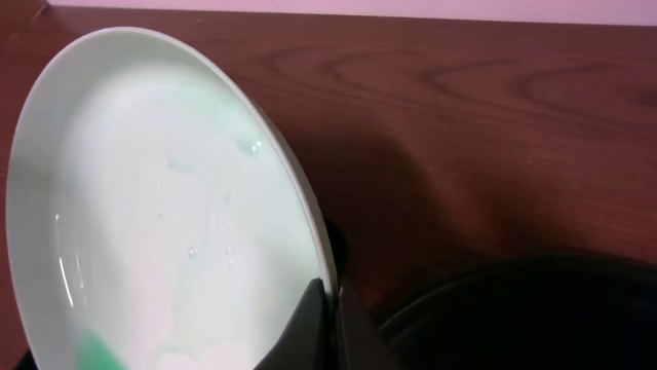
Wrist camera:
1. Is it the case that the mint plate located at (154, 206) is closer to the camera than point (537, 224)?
Yes.
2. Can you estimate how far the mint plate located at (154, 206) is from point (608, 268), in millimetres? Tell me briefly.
The mint plate located at (154, 206) lies at a distance from point (608, 268) of about 275 millimetres.
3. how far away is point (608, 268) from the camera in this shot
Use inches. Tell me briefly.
The range from the camera to point (608, 268) is 8.5 inches.
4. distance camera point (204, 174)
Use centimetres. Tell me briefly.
From where the picture was taken, point (204, 174) is about 13.3 centimetres away.
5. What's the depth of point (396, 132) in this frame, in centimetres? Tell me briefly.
Looking through the camera, point (396, 132) is about 32.4 centimetres away.
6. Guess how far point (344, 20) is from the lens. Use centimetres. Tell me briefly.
From where the picture was taken, point (344, 20) is about 43.7 centimetres away.
